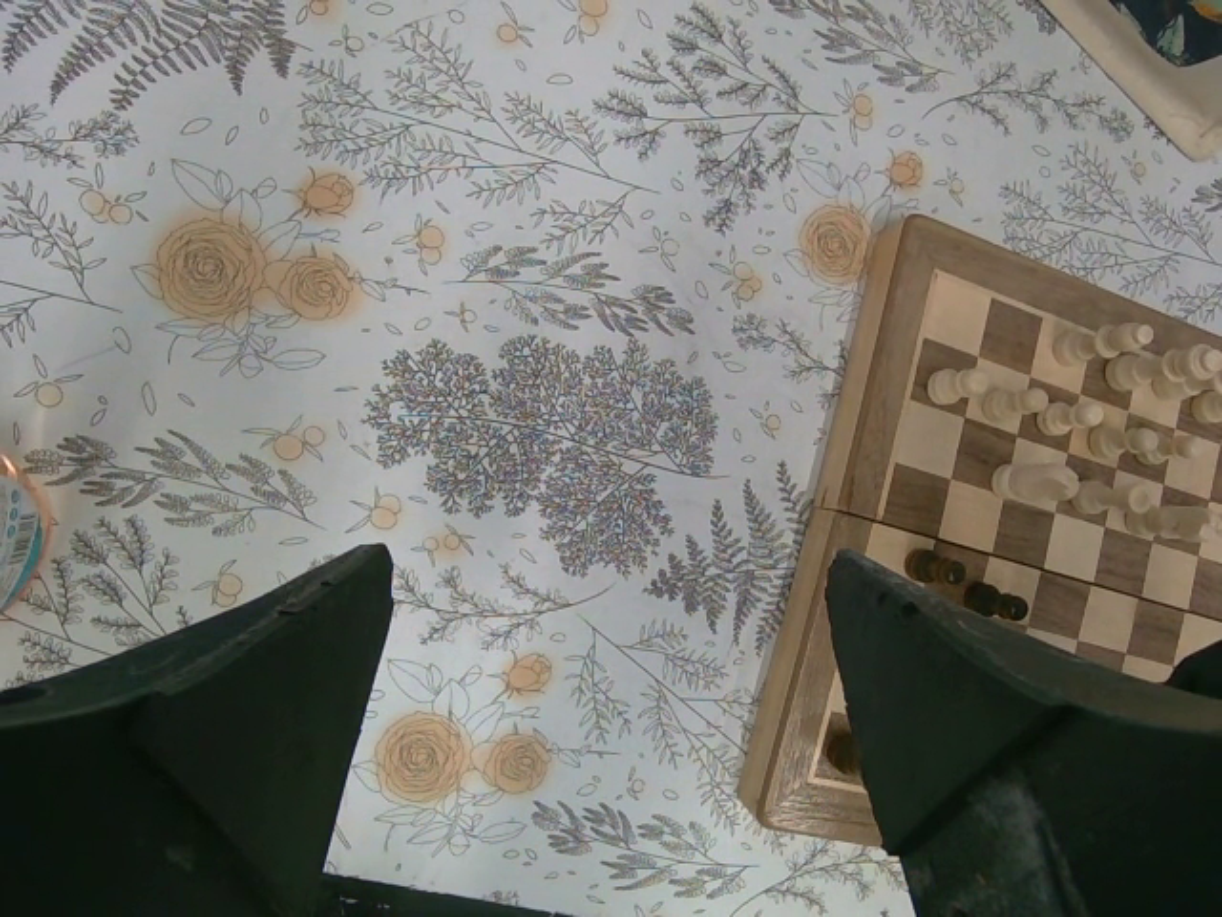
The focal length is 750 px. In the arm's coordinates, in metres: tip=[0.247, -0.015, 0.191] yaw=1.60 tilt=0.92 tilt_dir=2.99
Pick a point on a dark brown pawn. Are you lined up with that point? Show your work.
Dark brown pawn: at (923, 564)
Spot straight below the gripper: (512, 520)
Error right in the image ~ 0.183 m
Error up in the image ~ -0.018 m
Image right, in the arm's axes = (cos(yaw), sin(yaw)) = (cos(1.60), sin(1.60)) = (-0.029, 1.000)
Image up, in the arm's axes = (-sin(yaw), cos(yaw)) = (-1.000, -0.029)
Move = error right * image right + error up * image up = 0.183 * (-0.029, 1.000) + (-0.018) * (-1.000, -0.029) = (0.013, 0.184) m
New position = tip + move = (0.247, -0.015) + (0.013, 0.184) = (0.260, 0.169) m
Length of the move = sqrt(0.013**2 + 0.184**2) = 0.184 m
Lined up (within 0.02 m)? 0.184 >= 0.02, so no
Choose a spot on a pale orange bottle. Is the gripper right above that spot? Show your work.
Pale orange bottle: at (23, 516)
Spot straight below the gripper: (512, 520)
Error right in the image ~ -0.175 m
Error up in the image ~ 0.002 m
Image right, in the arm's axes = (cos(yaw), sin(yaw)) = (cos(1.60), sin(1.60)) = (-0.029, 1.000)
Image up, in the arm's axes = (-sin(yaw), cos(yaw)) = (-1.000, -0.029)
Move = error right * image right + error up * image up = -0.175 * (-0.029, 1.000) + 0.002 * (-1.000, -0.029) = (0.003, -0.175) m
New position = tip + move = (0.247, -0.015) + (0.003, -0.175) = (0.250, -0.190) m
Length of the move = sqrt(0.003**2 + (-0.175)**2) = 0.175 m
Lined up (within 0.02 m)? 0.175 >= 0.02, so no
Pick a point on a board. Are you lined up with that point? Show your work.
Board: at (1121, 600)
Spot straight below the gripper: (512, 520)
Error right in the image ~ 0.301 m
Error up in the image ~ -0.040 m
Image right, in the arm's axes = (cos(yaw), sin(yaw)) = (cos(1.60), sin(1.60)) = (-0.029, 1.000)
Image up, in the arm's axes = (-sin(yaw), cos(yaw)) = (-1.000, -0.029)
Move = error right * image right + error up * image up = 0.301 * (-0.029, 1.000) + (-0.040) * (-1.000, -0.029) = (0.031, 0.302) m
New position = tip + move = (0.247, -0.015) + (0.031, 0.302) = (0.278, 0.287) m
Length of the move = sqrt(0.031**2 + 0.302**2) = 0.304 m
Lined up (within 0.02 m)? 0.304 >= 0.02, so no
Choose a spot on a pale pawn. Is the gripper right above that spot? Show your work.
Pale pawn: at (948, 386)
Spot straight below the gripper: (512, 520)
Error right in the image ~ 0.194 m
Error up in the image ~ 0.062 m
Image right, in the arm's axes = (cos(yaw), sin(yaw)) = (cos(1.60), sin(1.60)) = (-0.029, 1.000)
Image up, in the arm's axes = (-sin(yaw), cos(yaw)) = (-1.000, -0.029)
Move = error right * image right + error up * image up = 0.194 * (-0.029, 1.000) + 0.062 * (-1.000, -0.029) = (-0.068, 0.192) m
New position = tip + move = (0.247, -0.015) + (-0.068, 0.192) = (0.179, 0.177) m
Length of the move = sqrt((-0.068)**2 + 0.192**2) = 0.204 m
Lined up (within 0.02 m)? 0.204 >= 0.02, so no
